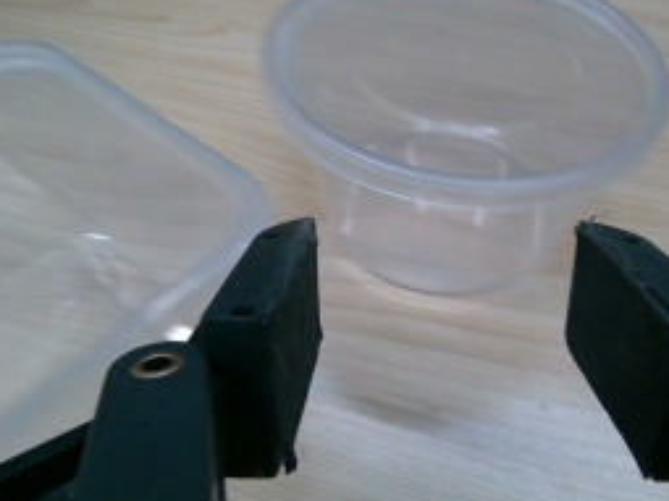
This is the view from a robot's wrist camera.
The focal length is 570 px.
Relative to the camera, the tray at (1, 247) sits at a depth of 21.2 cm.
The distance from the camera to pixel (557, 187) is 13.3 cm.
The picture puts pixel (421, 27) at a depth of 19.9 cm.
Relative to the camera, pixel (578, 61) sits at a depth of 18.2 cm.
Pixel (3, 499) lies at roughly 6.7 cm from the camera.
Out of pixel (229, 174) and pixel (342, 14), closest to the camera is pixel (342, 14).
